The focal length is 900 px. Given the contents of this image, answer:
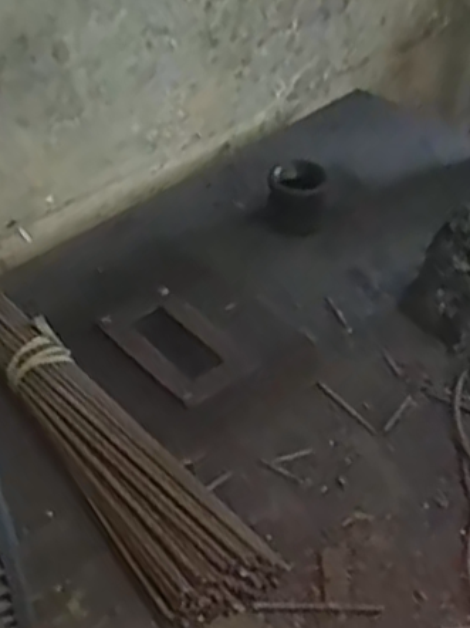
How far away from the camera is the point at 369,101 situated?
1.148 meters

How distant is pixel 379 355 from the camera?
792 millimetres

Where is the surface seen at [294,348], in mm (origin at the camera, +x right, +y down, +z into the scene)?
(52, 30, 784)

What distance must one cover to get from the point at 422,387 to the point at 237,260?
0.220 metres

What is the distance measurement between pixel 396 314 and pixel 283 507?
252 mm

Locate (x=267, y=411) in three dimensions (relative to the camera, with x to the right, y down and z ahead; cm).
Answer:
(2.6, 7.9, 73.0)

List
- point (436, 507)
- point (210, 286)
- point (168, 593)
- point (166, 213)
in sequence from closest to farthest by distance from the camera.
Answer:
point (168, 593), point (436, 507), point (210, 286), point (166, 213)

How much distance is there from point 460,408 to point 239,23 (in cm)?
51.9

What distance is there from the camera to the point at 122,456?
0.672 meters

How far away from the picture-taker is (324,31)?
3.715 feet

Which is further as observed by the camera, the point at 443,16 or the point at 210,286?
the point at 443,16

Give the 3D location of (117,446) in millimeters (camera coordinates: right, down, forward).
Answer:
(-89, 100, 678)

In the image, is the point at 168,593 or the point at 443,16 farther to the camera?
the point at 443,16

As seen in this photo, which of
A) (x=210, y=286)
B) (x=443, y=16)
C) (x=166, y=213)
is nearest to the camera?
(x=210, y=286)

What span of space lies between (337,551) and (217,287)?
0.296m

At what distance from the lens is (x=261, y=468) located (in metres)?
0.691

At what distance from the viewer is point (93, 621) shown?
0.593 m

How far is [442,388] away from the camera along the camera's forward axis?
772mm

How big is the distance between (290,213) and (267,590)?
417 millimetres

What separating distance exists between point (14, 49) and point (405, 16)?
2.052 feet

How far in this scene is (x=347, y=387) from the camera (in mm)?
758

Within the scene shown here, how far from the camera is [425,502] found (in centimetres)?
67.0
